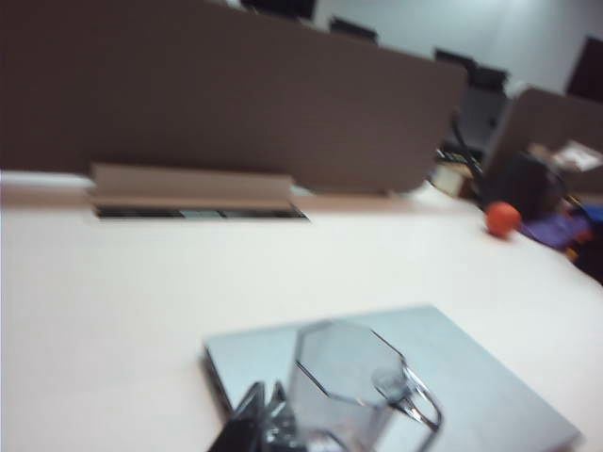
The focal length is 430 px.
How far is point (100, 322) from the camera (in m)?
0.443
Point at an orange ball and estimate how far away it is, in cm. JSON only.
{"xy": [502, 217], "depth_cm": 100.5}
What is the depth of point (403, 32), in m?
4.320
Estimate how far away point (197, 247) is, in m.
0.635
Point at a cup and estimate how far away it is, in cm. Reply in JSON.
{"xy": [345, 378], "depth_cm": 28.1}
